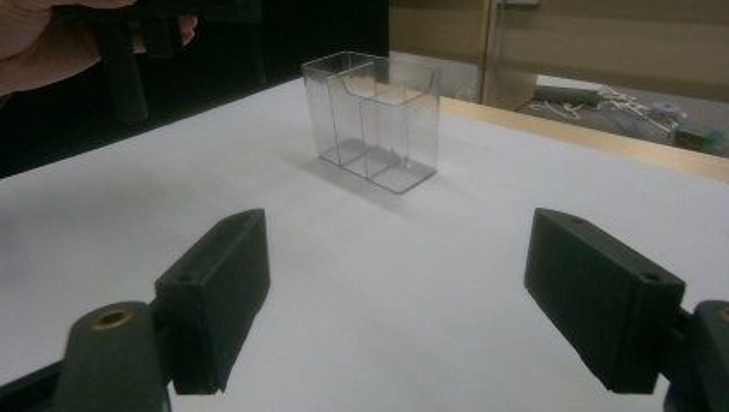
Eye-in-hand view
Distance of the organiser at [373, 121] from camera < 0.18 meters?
nope

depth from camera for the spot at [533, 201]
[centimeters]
32.3

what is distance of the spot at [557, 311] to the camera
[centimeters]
8.8

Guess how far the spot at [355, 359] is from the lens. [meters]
0.217

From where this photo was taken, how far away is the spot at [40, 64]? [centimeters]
27.1

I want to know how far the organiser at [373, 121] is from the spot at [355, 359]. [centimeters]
19.5

